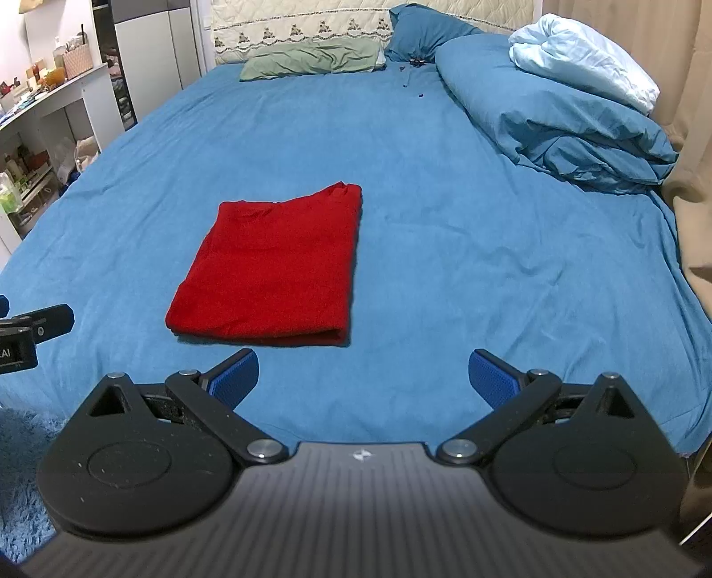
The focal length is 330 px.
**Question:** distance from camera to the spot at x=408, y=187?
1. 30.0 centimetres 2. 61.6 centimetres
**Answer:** 2.

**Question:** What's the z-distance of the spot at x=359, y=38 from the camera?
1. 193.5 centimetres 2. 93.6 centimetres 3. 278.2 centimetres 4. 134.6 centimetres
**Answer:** 4.

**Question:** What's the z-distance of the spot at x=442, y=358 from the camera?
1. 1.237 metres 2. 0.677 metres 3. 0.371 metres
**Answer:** 3.

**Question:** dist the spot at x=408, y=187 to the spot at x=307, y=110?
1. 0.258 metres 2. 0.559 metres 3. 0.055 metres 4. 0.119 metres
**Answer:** 2.

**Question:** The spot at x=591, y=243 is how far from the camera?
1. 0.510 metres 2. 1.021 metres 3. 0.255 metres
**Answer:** 1.

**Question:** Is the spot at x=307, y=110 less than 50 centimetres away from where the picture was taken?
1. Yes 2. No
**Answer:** 2.

